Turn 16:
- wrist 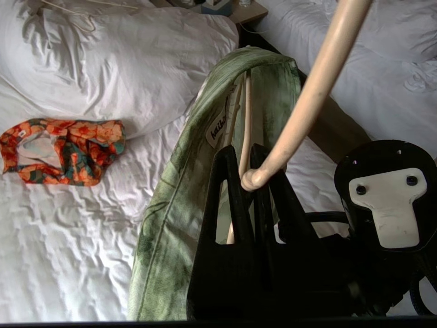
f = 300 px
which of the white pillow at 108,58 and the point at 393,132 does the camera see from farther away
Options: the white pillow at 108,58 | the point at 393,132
the point at 393,132
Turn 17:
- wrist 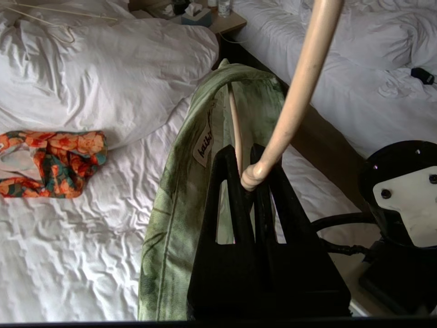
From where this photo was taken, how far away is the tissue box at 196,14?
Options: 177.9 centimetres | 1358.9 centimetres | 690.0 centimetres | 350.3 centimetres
177.9 centimetres
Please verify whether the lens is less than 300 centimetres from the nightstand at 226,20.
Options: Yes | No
Yes
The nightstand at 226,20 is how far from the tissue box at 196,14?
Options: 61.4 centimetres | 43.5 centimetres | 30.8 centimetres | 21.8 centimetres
21.8 centimetres
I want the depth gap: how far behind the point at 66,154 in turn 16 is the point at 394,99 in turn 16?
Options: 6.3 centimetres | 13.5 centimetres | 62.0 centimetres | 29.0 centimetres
29.0 centimetres
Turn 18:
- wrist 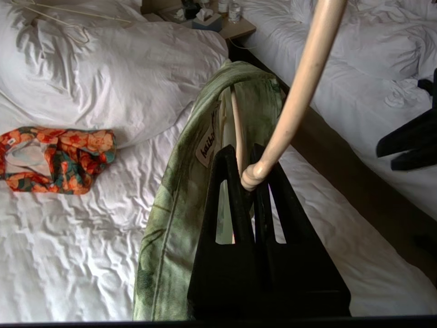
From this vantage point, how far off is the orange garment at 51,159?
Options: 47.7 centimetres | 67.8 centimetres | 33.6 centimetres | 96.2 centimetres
96.2 centimetres
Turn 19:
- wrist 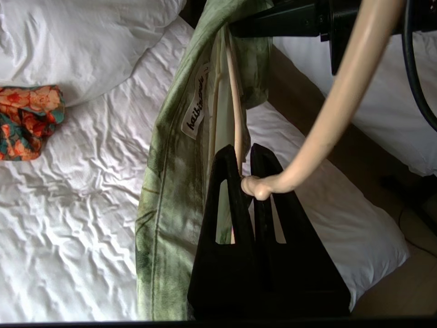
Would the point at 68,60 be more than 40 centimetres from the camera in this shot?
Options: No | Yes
Yes
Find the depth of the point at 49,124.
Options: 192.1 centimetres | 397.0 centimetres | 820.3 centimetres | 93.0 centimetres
93.0 centimetres
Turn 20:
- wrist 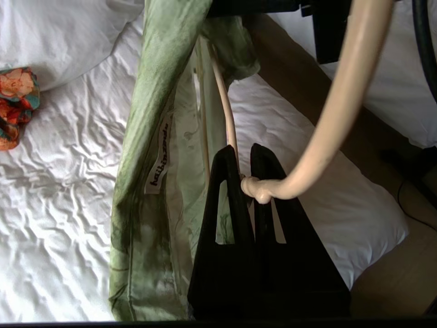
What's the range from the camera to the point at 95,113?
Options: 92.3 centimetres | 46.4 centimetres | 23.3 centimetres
92.3 centimetres
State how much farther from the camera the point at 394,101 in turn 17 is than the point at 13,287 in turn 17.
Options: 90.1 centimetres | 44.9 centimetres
44.9 centimetres
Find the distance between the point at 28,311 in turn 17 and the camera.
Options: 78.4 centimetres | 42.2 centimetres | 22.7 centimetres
78.4 centimetres
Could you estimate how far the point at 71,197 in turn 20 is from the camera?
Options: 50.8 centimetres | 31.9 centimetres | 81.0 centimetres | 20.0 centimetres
81.0 centimetres
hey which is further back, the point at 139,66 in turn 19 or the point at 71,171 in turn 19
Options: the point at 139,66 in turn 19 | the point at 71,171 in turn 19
the point at 139,66 in turn 19
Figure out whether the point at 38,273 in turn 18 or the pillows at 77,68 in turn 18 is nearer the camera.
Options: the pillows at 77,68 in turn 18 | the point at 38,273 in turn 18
the point at 38,273 in turn 18
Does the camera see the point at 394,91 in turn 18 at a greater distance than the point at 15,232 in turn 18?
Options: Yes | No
Yes
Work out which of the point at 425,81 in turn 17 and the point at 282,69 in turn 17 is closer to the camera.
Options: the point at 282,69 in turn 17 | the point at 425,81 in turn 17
the point at 425,81 in turn 17
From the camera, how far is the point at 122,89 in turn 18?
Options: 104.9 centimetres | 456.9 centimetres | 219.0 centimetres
104.9 centimetres
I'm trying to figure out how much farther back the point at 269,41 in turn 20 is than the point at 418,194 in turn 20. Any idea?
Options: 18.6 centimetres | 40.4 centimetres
40.4 centimetres
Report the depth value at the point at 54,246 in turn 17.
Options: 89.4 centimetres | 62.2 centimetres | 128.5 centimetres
89.4 centimetres
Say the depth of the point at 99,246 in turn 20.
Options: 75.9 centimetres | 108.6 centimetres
75.9 centimetres
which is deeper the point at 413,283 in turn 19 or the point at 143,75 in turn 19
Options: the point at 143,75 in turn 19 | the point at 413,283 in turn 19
the point at 413,283 in turn 19
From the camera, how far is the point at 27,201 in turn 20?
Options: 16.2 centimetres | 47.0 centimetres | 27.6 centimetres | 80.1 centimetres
80.1 centimetres
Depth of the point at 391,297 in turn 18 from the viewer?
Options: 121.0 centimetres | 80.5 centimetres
80.5 centimetres
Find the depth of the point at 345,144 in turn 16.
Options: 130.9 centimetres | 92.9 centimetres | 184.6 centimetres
184.6 centimetres
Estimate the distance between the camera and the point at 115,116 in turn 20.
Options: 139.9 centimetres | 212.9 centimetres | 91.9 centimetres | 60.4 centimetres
91.9 centimetres
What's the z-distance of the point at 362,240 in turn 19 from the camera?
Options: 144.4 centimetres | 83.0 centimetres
83.0 centimetres
